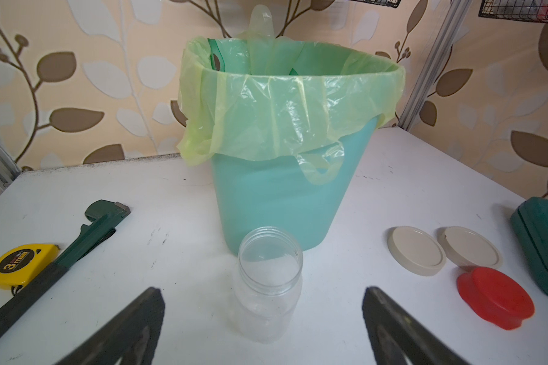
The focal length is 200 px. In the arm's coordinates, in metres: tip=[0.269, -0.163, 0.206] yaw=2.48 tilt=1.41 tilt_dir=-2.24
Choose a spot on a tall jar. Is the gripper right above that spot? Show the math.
Tall jar: at (269, 284)
Where the gripper would land: below the image
Offset right in the image ≈ 0.012 m
Offset up in the image ≈ 0.048 m
Image right, in the arm's axes = (cos(yaw), sin(yaw)) = (cos(2.48), sin(2.48)) = (-0.789, 0.614)
Image up, in the arm's axes = (-sin(yaw), cos(yaw)) = (-0.614, -0.789)
Move = offset right × image right + offset up × image up = 0.012 × (-0.789, 0.614) + 0.048 × (-0.614, -0.789) = (-0.039, -0.031) m
New position = tip + move = (0.269, -0.163) + (-0.039, -0.031) = (0.230, -0.194) m
Length of the move = √((-0.039)² + (-0.031)²) = 0.050 m
Lined up (within 0.02 m)? 0.050 ≥ 0.02, so no
